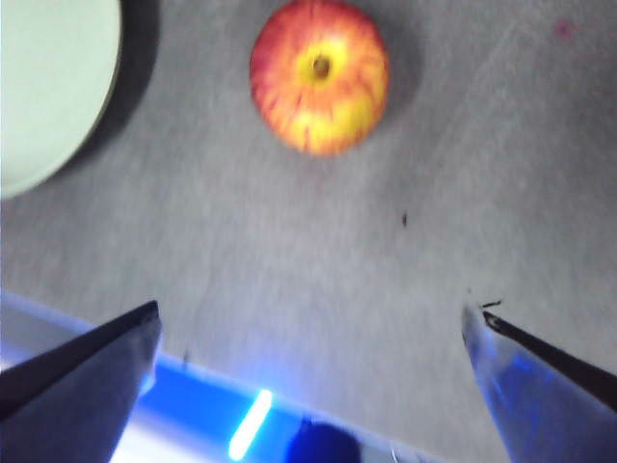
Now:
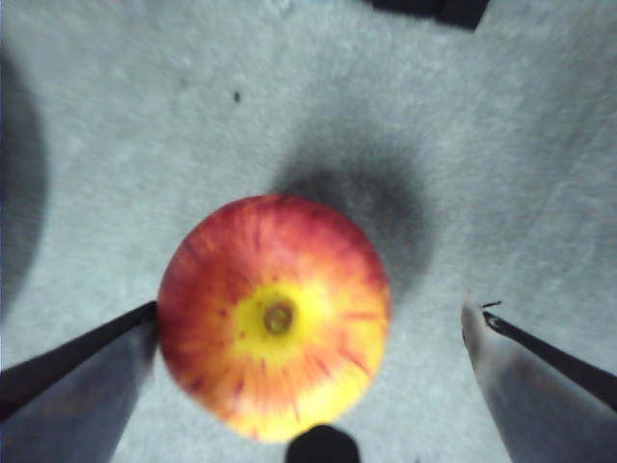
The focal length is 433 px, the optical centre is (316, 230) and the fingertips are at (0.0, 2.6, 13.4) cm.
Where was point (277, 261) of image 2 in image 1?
[322, 25]
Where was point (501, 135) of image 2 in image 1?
out of view
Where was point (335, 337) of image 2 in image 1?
[354, 72]
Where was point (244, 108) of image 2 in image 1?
out of view
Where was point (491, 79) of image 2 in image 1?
out of view
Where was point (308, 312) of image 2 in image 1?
[339, 58]
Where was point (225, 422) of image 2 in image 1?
[289, 127]
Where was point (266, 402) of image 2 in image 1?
[314, 109]
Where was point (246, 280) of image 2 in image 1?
[304, 36]
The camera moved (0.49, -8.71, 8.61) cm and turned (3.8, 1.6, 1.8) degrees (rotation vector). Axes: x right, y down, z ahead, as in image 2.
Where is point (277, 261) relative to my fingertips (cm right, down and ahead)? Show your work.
Match in image 1: (322, 25)
Lens distortion: small
With the camera's turn undone = (322, 25) rotated by (-3.8, -1.6, -1.8) degrees = (304, 59)
Parallax in y = 59 - 261 = -202 px
Pixels from centre = 59 - 230 = -171 px
Depth = (focal length * move down - pixels from centre * move ahead) / parallax = (433 * (-8.71) - (-171) * 8.61) / (-202) = (-3771.43 - (-1472.31)) / (-202) = -2299.12 / (-202) = 11.4 cm
Right of the camera = (x - centre x) * depth / focal length = (277 - 316) * 11.4 / 433 = -1.0 cm
Down from the camera = (y - centre y) * depth / focal length = (261 - 230) * 11.4 / 433 = 0.8 cm
From the fingertips = (right, down, depth) - fingertips = (-1.0, 0.8, 11.4) - (0.0, 2.6, 13.4) = (-1.0, -1.8, -2.0) cm
Between the fingers? no
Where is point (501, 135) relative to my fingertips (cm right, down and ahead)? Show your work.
Match in image 1: out of view, so can't triangulate
Depth ≈ 17.0 cm
Right of the camera = (x - centre x) * depth / focal length = (501 - 316) * 17.0 / 433 = 7.3 cm
Down from the camera = (y - centre y) * depth / focal length = (135 - 230) * 17.0 / 433 = -3.7 cm
From the fingertips = (right, down, depth) - fingertips = (7.3, -3.7, 17.0) - (0.0, 2.6, 13.4) = (7.3, -6.3, 3.6) cm
Between the fingers? no
